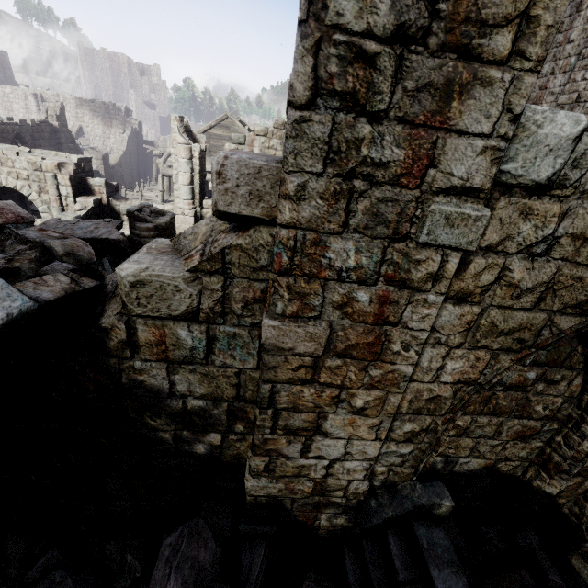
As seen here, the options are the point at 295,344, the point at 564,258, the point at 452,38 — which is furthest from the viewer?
the point at 564,258

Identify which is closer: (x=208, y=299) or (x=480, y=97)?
(x=480, y=97)

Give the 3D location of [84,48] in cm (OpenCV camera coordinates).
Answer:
(-5239, -6134, 7338)

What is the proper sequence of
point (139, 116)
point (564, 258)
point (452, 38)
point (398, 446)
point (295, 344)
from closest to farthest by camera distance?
point (452, 38) < point (295, 344) < point (564, 258) < point (398, 446) < point (139, 116)

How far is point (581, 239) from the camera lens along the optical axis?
2.36 metres

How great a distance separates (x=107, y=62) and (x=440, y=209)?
354 feet

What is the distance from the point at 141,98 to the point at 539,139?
99.2 metres

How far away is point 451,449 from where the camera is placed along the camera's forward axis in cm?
400

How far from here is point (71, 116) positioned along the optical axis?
32969mm

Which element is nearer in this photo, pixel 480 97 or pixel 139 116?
pixel 480 97

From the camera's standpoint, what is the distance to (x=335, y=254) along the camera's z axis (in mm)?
1968

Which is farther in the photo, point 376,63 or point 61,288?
point 61,288

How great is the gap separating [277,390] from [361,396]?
2.47ft

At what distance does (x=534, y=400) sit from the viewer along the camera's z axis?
3605mm

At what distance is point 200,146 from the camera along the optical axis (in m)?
14.4

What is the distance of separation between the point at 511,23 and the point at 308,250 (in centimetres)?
151

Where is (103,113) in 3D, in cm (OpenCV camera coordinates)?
(-2150, -2036, 3316)

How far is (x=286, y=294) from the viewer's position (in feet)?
6.86

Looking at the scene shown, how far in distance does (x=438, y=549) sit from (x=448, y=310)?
9.24ft

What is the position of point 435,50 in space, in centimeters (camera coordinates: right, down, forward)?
(71, -123, 148)

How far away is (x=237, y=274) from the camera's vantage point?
2.38 m

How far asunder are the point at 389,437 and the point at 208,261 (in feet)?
9.34

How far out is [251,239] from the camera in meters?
2.25
